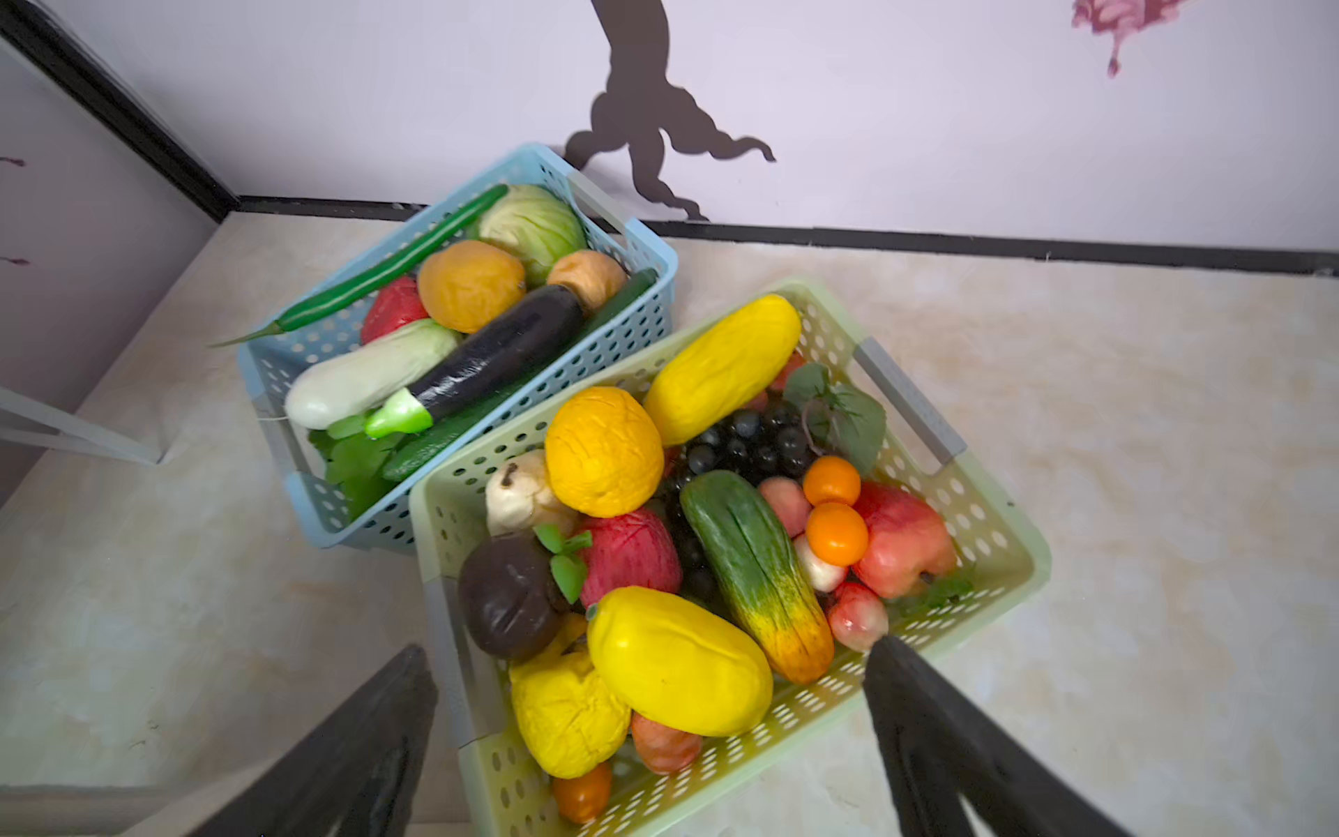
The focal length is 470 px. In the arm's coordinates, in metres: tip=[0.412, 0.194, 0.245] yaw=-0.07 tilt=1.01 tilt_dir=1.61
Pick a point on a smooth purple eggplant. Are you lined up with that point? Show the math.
Smooth purple eggplant: at (501, 355)
Going straight down, the gripper lands at: (696, 679)
Gap right in the image ≈ -0.116 m
Gap up in the image ≈ 0.174 m
Image right, in the arm's axes = (cos(yaw), sin(yaw)) = (cos(-0.07), sin(-0.07)) = (0.998, -0.070)
Image up, in the arm's axes = (-sin(yaw), cos(yaw)) = (0.070, 0.998)
Move = gap right * image right + gap up * image up = -0.116 * (0.998, -0.070) + 0.174 * (0.070, 0.998) = (-0.104, 0.182) m
Goal = tip + move = (0.412, 0.194) + (-0.104, 0.182) = (0.308, 0.376) m
Distance to move = sqrt((-0.104)^2 + 0.182^2) = 0.210 m
Lined up (within 0.02 m)? 0.210 >= 0.02, so no
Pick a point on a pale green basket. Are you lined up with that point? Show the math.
Pale green basket: at (1006, 536)
Going straight down, the gripper lands at: (696, 679)
Gap right in the image ≈ 0.158 m
Gap up in the image ≈ 0.058 m
Image right, in the arm's axes = (cos(yaw), sin(yaw)) = (cos(-0.07), sin(-0.07)) = (0.998, -0.070)
Image up, in the arm's axes = (-sin(yaw), cos(yaw)) = (0.070, 0.998)
Move = gap right * image right + gap up * image up = 0.158 * (0.998, -0.070) + 0.058 * (0.070, 0.998) = (0.162, 0.047) m
Goal = tip + move = (0.412, 0.194) + (0.162, 0.047) = (0.574, 0.241) m
Distance to move = sqrt(0.162^2 + 0.047^2) = 0.169 m
Lined up (within 0.02 m)? 0.169 >= 0.02, so no
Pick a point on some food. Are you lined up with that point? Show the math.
Food: at (604, 449)
Going straight down, the gripper lands at: (696, 679)
Gap right in the image ≈ -0.041 m
Gap up in the image ≈ 0.101 m
Image right, in the arm's axes = (cos(yaw), sin(yaw)) = (cos(-0.07), sin(-0.07)) = (0.998, -0.070)
Image up, in the arm's axes = (-sin(yaw), cos(yaw)) = (0.070, 0.998)
Move = gap right * image right + gap up * image up = -0.041 * (0.998, -0.070) + 0.101 * (0.070, 0.998) = (-0.034, 0.104) m
Goal = tip + move = (0.412, 0.194) + (-0.034, 0.104) = (0.378, 0.298) m
Distance to move = sqrt((-0.034)^2 + 0.104^2) = 0.109 m
Lined up (within 0.02 m)? 0.109 >= 0.02, so no
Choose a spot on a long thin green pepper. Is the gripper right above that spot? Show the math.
Long thin green pepper: at (390, 267)
Going straight down, the gripper lands at: (696, 679)
Gap right in the image ≈ -0.231 m
Gap up in the image ≈ 0.275 m
Image right, in the arm's axes = (cos(yaw), sin(yaw)) = (cos(-0.07), sin(-0.07)) = (0.998, -0.070)
Image up, in the arm's axes = (-sin(yaw), cos(yaw)) = (0.070, 0.998)
Move = gap right * image right + gap up * image up = -0.231 * (0.998, -0.070) + 0.275 * (0.070, 0.998) = (-0.211, 0.291) m
Goal = tip + move = (0.412, 0.194) + (-0.211, 0.291) = (0.201, 0.485) m
Distance to move = sqrt((-0.211)^2 + 0.291^2) = 0.359 m
Lined up (within 0.02 m)? 0.359 >= 0.02, so no
